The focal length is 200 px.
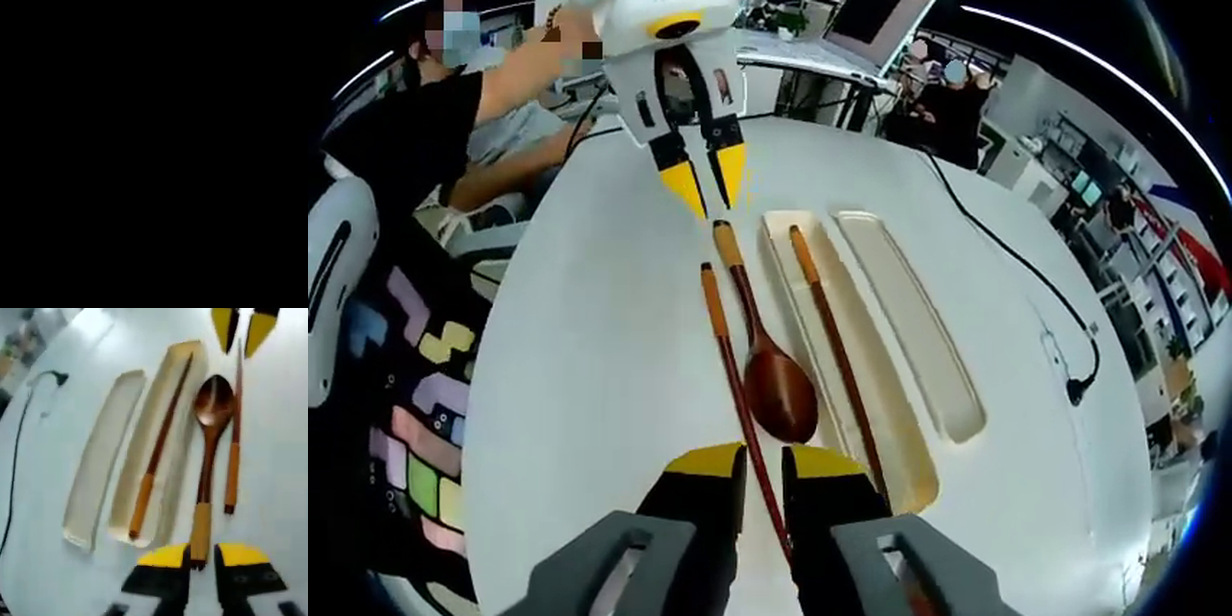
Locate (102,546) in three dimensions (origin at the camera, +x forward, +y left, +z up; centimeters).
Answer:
(19.3, 5.7, -8.6)

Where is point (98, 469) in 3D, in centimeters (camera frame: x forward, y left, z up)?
(23.5, 6.7, -1.0)

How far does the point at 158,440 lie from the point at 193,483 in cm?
5.8

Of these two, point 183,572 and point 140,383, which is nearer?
point 183,572

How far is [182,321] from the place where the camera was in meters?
0.305

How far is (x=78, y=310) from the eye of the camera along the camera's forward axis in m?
2.150

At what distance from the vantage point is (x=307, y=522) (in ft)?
0.371

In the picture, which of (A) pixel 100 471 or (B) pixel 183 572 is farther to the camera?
(A) pixel 100 471

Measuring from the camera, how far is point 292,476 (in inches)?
5.18

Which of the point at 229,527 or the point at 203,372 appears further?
the point at 203,372

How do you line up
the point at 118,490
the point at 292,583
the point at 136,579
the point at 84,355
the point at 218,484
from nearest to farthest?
the point at 136,579, the point at 292,583, the point at 218,484, the point at 118,490, the point at 84,355

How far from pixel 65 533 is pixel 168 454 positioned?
16.0cm

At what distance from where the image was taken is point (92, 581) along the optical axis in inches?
7.23

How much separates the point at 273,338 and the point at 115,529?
0.960ft

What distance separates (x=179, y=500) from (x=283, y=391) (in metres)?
0.149

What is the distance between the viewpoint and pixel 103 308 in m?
0.664

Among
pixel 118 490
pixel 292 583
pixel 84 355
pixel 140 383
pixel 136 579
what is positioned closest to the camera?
pixel 136 579

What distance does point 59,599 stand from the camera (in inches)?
7.77

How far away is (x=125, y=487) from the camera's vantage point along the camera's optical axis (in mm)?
192

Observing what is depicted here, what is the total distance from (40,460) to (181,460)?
27.6 cm

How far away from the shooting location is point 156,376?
0.225m

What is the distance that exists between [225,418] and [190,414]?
3.6 cm

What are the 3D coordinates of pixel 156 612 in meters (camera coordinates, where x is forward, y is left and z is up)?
(0.052, 0.003, -0.048)
